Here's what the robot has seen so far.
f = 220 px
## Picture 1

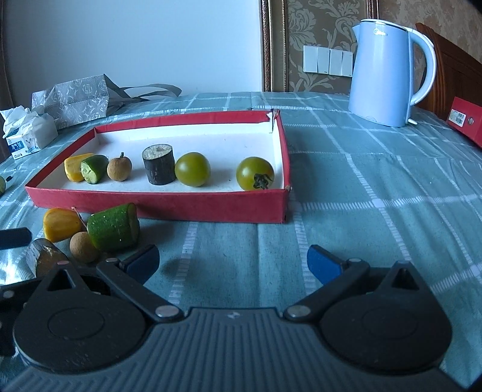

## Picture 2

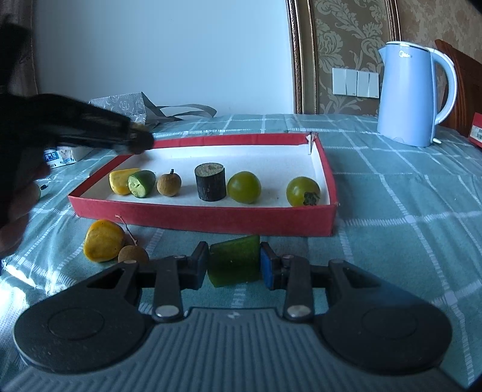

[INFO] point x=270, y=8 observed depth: 554 millimeters
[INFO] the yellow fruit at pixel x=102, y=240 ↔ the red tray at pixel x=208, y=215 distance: 104 millimeters
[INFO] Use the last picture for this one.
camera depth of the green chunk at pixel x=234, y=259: 127 millimeters
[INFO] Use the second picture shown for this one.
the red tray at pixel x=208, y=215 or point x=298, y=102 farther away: point x=298, y=102
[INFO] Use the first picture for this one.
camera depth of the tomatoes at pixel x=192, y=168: 213 millimeters
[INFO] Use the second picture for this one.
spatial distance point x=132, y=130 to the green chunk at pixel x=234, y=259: 123 millimeters
